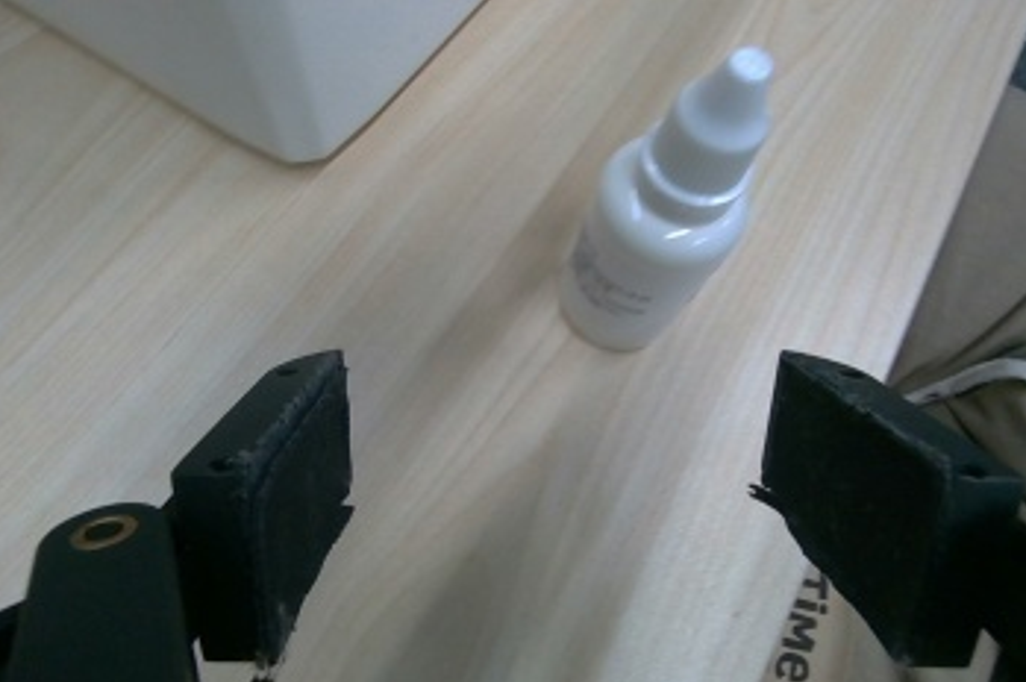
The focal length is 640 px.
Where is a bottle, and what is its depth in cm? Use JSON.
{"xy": [668, 219], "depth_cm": 11.9}
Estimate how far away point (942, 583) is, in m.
0.07
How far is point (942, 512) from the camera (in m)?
0.07
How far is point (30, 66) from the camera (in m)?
0.18
